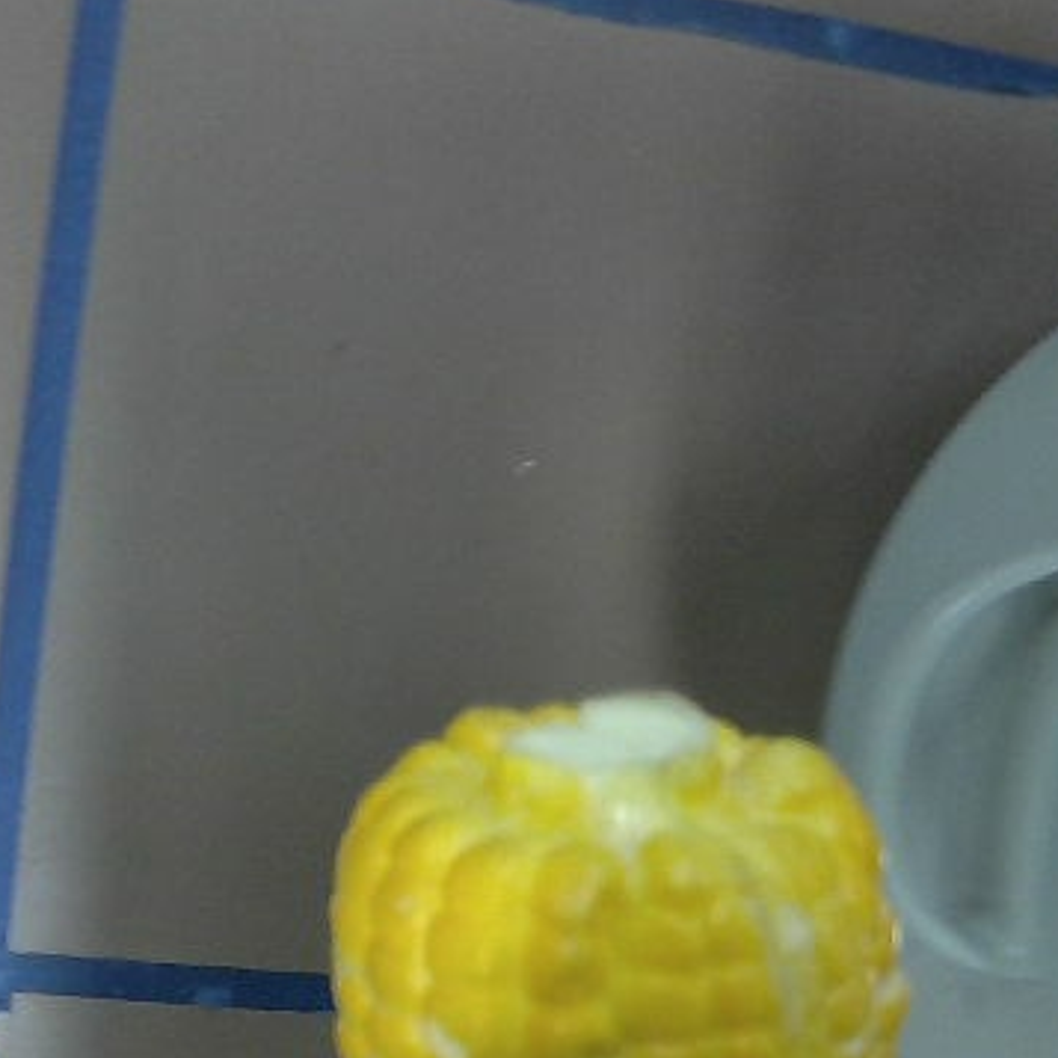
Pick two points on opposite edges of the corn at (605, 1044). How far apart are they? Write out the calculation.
True size ≈ 4.7 cm
Endpoints: (339, 1044), (893, 1044)
Size in pixels = 893 - 339 = 554 px
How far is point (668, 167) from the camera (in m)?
0.335
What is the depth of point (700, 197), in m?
0.337
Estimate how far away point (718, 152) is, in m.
0.336
